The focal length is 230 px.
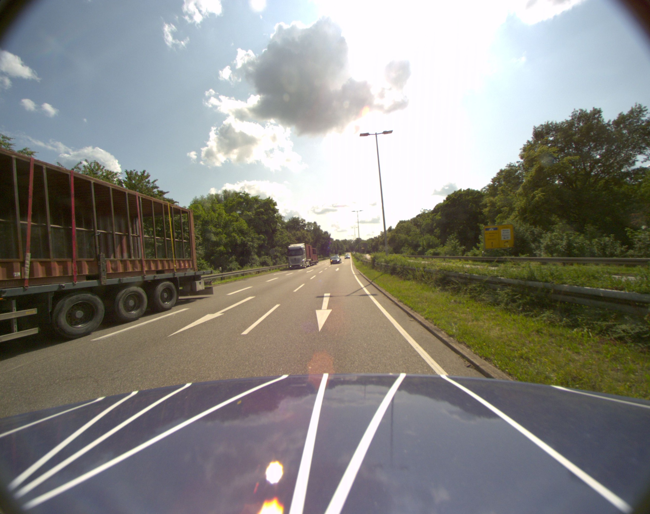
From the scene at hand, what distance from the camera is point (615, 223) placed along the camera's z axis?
73.6 ft

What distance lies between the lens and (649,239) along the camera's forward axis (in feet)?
49.0

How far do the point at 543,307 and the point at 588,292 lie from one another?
0.69 meters

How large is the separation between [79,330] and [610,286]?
1061 centimetres

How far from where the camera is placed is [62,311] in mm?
4875

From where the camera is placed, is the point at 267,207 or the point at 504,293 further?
the point at 267,207

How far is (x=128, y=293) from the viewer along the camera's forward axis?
6484 millimetres

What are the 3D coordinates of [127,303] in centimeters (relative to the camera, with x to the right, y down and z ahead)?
(-575, 127, 659)

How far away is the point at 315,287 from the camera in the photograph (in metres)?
12.7

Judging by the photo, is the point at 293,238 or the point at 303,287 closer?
the point at 303,287

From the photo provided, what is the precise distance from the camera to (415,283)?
9.93 metres

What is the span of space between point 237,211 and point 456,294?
3730cm

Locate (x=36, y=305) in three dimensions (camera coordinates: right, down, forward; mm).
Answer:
(-5865, 919, 4621)

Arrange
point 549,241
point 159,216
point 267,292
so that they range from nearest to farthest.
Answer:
point 159,216, point 267,292, point 549,241

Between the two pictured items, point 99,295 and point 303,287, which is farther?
point 303,287

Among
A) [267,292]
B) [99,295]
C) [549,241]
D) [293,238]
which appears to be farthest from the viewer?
[293,238]

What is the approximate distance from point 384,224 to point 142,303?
14208 millimetres

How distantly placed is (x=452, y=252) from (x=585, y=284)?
39.5m

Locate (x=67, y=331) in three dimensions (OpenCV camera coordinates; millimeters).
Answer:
(-5693, 1575, 5017)

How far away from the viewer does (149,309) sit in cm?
736

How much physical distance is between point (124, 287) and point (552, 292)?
9.86 metres

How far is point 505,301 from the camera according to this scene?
16.7 feet

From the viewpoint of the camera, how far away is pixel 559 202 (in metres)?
25.5
